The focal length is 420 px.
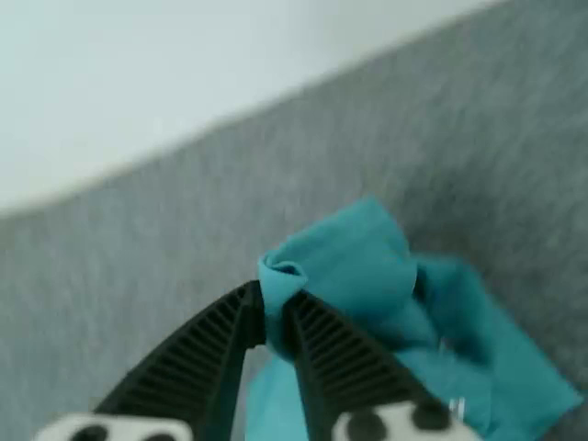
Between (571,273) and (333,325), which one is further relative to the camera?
(571,273)

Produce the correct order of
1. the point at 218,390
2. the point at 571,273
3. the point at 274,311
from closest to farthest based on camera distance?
the point at 218,390
the point at 274,311
the point at 571,273

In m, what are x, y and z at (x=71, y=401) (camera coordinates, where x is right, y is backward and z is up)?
(-0.179, -0.350, -0.154)

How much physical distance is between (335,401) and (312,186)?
0.898ft

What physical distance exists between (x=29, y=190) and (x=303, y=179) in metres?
0.275

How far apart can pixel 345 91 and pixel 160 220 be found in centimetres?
20.0

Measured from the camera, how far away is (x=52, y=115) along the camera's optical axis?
39.4 centimetres

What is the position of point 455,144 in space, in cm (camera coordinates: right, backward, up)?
(13.3, -33.1, 5.6)

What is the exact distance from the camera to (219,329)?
0.107 metres

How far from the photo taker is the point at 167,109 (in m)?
0.412

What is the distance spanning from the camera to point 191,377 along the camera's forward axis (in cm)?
9.0

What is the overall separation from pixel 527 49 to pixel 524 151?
89mm

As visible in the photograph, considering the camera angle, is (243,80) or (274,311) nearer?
(274,311)

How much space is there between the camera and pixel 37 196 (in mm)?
410

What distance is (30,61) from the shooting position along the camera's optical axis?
13.13 inches

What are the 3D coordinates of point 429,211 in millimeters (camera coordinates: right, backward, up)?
(111, -325, 3)

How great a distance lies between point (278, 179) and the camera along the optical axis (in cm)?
36.2

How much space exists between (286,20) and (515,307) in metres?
0.290

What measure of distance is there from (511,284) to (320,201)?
15.3 centimetres

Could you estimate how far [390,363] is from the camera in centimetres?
9.2

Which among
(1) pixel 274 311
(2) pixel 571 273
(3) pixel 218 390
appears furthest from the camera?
(2) pixel 571 273

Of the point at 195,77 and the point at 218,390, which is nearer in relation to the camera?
the point at 218,390

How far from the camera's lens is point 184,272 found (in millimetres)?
361
